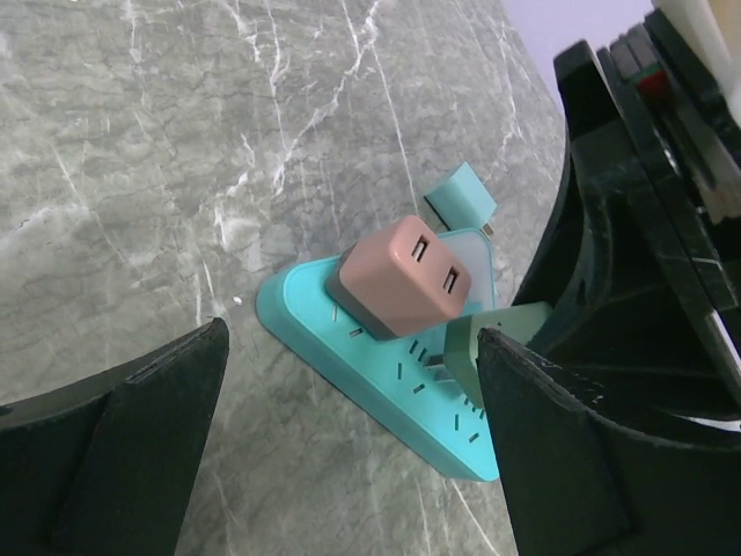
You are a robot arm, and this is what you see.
Q: To narrow the gripper's gap from the plug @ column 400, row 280, is a move to the left or to the right needed?
A: right
Q: Is the teal power strip hovering to the left of the claw?
A: no
Q: Which direction in the image, down or up, should the teal power strip be moved toward the plug?
A: up
